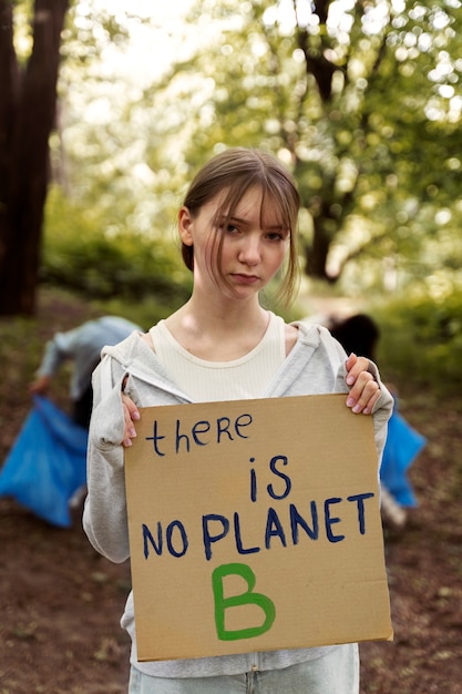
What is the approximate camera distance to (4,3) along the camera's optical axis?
511 cm

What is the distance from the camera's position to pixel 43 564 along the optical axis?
14.9 feet

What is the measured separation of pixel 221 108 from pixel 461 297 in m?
3.88

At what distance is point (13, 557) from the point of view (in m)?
4.59

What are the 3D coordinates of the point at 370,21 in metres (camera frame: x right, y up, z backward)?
(0.78, 1.81, -4.43)

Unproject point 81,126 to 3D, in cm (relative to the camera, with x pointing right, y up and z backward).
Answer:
(-498, 733, -2648)

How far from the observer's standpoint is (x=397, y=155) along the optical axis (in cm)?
646

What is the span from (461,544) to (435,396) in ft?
10.5

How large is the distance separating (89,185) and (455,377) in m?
19.8

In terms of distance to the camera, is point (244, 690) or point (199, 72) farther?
point (199, 72)

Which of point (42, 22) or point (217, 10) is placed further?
point (217, 10)

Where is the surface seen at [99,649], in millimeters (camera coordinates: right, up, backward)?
(-614, -1407, -3703)

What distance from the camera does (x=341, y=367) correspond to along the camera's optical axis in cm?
160

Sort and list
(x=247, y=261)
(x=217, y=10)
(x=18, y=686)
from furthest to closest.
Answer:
(x=217, y=10), (x=18, y=686), (x=247, y=261)

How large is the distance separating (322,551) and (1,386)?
19.1 ft

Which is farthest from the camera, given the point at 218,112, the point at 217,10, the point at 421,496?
the point at 218,112

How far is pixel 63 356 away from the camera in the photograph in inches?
194

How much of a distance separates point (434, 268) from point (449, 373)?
37.0ft

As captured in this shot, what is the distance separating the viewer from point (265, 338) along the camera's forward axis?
168 centimetres

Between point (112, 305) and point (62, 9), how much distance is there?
15.3ft

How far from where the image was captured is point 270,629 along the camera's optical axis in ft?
5.03

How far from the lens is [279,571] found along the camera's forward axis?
1558 mm

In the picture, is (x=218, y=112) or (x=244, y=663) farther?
(x=218, y=112)
